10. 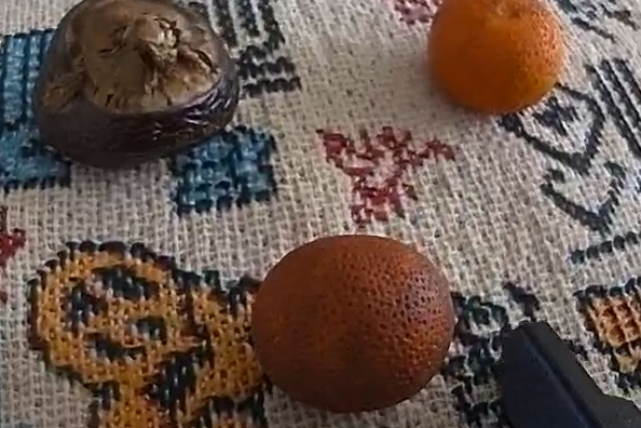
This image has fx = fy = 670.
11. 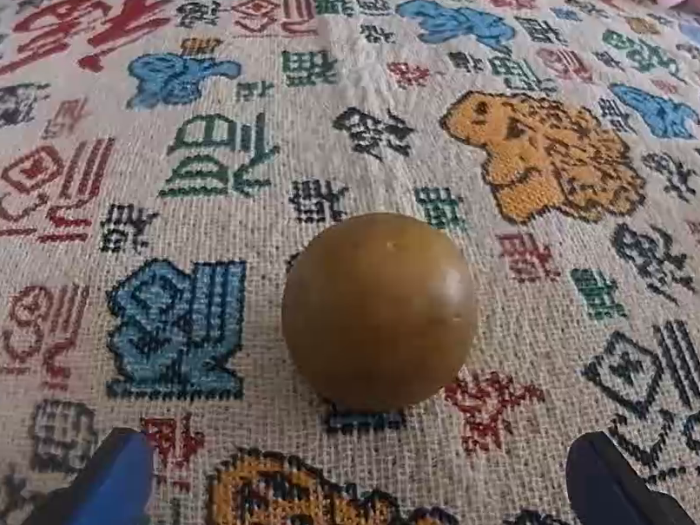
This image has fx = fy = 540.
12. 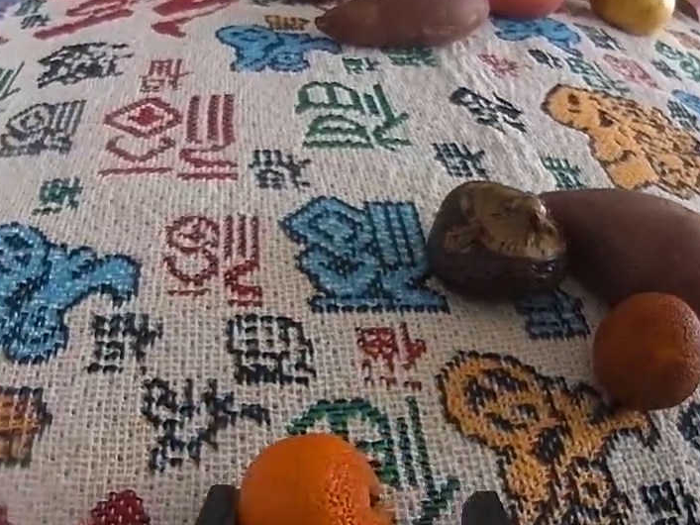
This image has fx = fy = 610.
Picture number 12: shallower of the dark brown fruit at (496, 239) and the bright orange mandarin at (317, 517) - The bright orange mandarin
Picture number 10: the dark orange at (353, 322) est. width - 3.2 cm
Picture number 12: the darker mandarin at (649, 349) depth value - 14.3 cm
